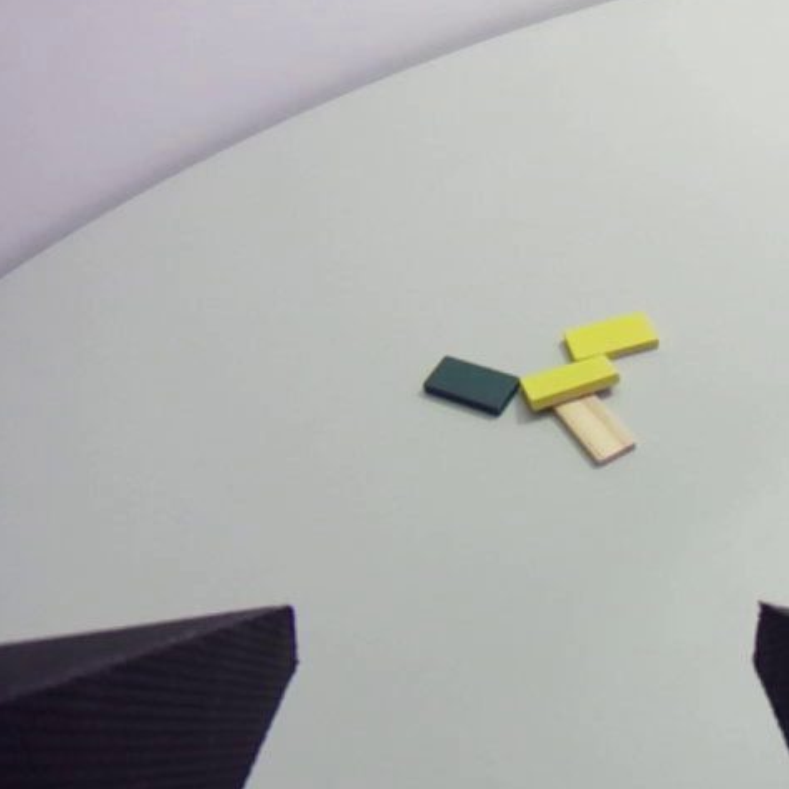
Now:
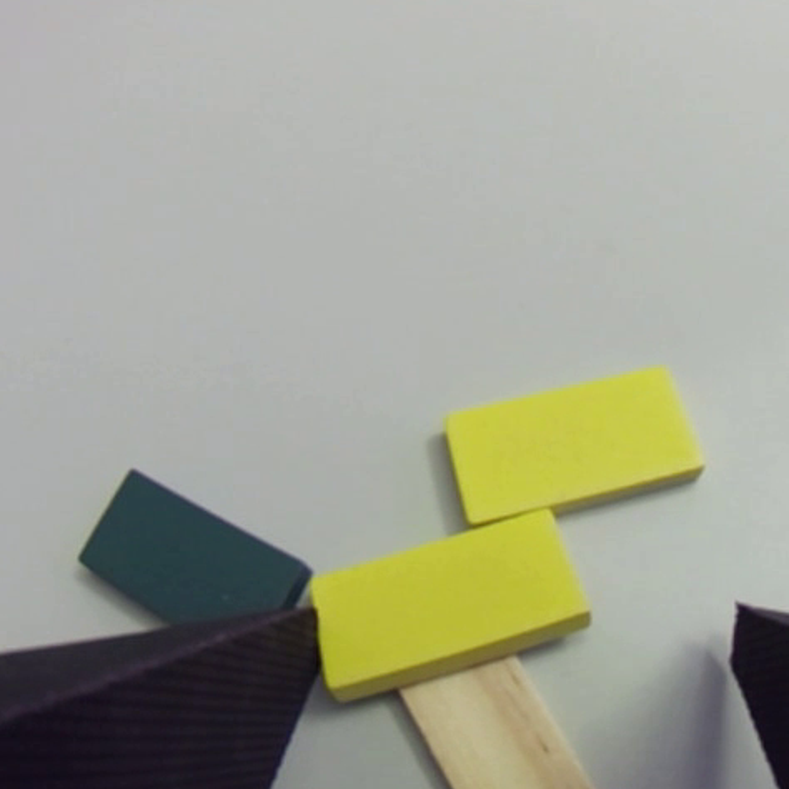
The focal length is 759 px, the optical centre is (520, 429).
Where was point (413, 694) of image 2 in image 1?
[560, 407]
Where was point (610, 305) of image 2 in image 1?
[623, 298]
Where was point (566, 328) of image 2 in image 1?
[607, 306]
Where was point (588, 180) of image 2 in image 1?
[612, 257]
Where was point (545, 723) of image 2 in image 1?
[607, 412]
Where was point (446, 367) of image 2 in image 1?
[562, 321]
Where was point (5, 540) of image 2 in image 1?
[374, 391]
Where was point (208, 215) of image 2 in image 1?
[451, 278]
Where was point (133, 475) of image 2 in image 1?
[442, 358]
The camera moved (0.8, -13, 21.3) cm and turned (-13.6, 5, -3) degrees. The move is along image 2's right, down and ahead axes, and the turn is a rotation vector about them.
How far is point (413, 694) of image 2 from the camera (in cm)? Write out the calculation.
Match in image 1: (560, 407)
Lens distortion: too large to triangulate
Estimated depth: about 11.3 cm
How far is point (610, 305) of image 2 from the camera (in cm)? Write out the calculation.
Match in image 1: (623, 298)
Lens distortion: small
With the camera's turn undone = (623, 298) rotated by (13.6, -5, 3) degrees = (573, 107)
Shift in y = 107 - 305 = -198 px
Pixels from centre = 107 - 429 = -322 px
Depth = (focal length * move down - pixels from centre * move ahead) / shift = (759 * (-13) - (-322) * 21.3) / (-198) = (-9867 - (-6858.6)) / (-198) = -3008.4 / (-198) = 15.2 cm
